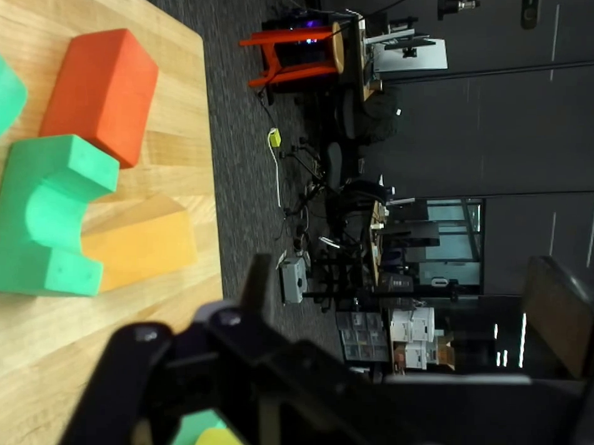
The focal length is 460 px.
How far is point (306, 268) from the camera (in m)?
4.496
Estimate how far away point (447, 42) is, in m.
4.451
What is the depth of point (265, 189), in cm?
350.9
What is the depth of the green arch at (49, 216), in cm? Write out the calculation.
Actual span ≈ 7.5 cm
Endpoints: (37, 295), (63, 134)
Span in pixels = √((63 - 37)² + (295 - 134)²) = 163 px
Depth = focal length × actual span / span in pixels = 460 × 7.5 / 163 = 21.2 cm
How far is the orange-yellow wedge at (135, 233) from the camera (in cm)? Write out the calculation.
Actual span ≈ 4.8 cm
Endpoints: (126, 210), (154, 277)
Span in pixels = √((154 - 126)² + (277 - 210)²) = 73 px
Depth = focal length × actual span / span in pixels = 460 × 4.8 / 73 = 30.2 cm
